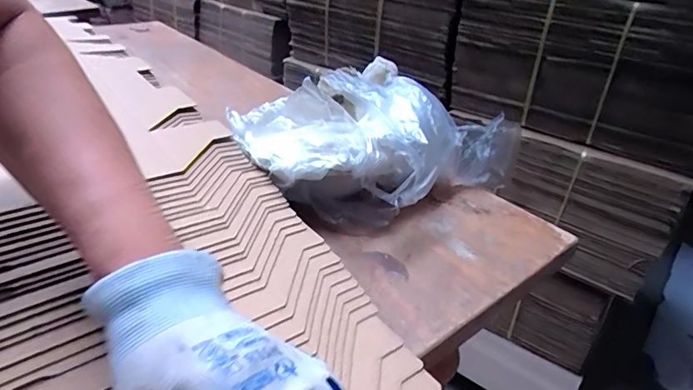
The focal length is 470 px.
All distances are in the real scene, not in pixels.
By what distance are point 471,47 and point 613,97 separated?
291 millimetres

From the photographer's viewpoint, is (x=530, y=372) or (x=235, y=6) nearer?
(x=530, y=372)

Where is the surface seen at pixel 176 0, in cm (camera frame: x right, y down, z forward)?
(-77.0, -88.4, 212.6)

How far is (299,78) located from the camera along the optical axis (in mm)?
1327

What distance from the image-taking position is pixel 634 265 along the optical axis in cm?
94.3

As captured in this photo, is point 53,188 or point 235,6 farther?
point 235,6

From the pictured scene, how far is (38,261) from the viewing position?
1.056 ft

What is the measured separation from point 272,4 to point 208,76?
3.250 ft

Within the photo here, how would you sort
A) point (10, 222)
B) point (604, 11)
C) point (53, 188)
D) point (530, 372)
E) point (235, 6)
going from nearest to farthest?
point (53, 188) < point (10, 222) < point (604, 11) < point (530, 372) < point (235, 6)

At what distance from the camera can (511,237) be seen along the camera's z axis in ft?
1.629

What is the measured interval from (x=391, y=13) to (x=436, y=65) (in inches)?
6.09

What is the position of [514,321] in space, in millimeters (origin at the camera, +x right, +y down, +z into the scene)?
(428, 322, 1192)

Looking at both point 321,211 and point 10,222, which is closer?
point 10,222

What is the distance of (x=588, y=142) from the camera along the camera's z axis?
3.096 ft

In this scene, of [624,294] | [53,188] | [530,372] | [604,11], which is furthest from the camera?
[530,372]

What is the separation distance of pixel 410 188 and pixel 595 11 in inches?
25.54

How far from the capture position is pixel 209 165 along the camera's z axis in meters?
0.465

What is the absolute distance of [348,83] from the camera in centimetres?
49.9

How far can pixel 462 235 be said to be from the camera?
501mm

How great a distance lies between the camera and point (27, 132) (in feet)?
0.925

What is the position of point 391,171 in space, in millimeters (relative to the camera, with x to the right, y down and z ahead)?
(46, -24, 477)

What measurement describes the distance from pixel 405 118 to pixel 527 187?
0.633 m

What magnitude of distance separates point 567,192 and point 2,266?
94.0 centimetres
